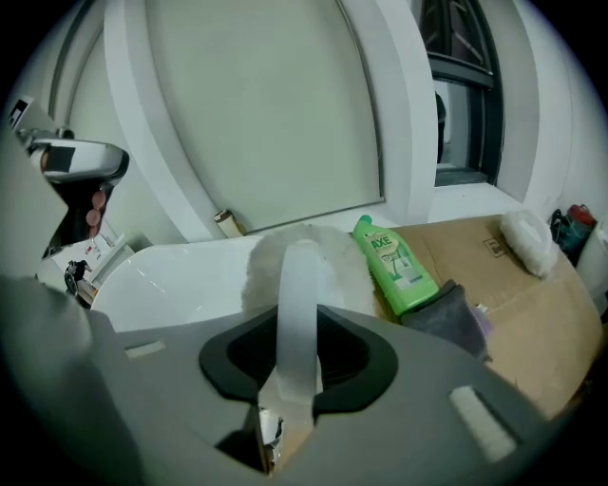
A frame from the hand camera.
[request] Compare the depth of the tub at pixel (172,276) and point (405,211). Which is farther?
[reply] tub at pixel (172,276)
[request] How far is point (421,247) from where the picture was taken, in inches? Digits only.
[reply] 10.2
[request] which one is more distant point (282,212) or point (411,243)
[reply] point (282,212)
[request] Is it point (294,194) or point (370,219) that's closer to the camera?
[reply] point (370,219)
[request] What is the depth value of point (355,190), in inches? Digits only.
[reply] 22.4
